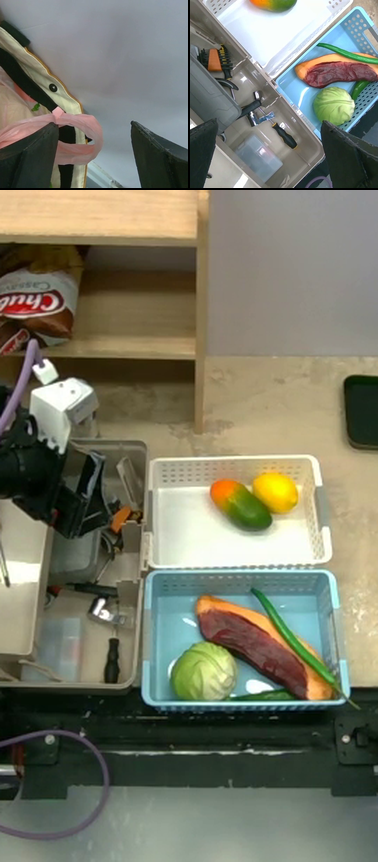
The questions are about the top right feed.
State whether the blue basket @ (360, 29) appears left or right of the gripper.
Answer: right
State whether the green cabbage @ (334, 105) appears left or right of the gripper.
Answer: right
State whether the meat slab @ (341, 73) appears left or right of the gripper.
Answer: right
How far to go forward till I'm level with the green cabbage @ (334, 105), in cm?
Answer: roughly 16.4 centimeters
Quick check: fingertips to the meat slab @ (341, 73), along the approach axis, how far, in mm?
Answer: roughly 264 millimeters
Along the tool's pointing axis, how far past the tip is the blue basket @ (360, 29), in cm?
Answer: roughly 34.6 centimeters
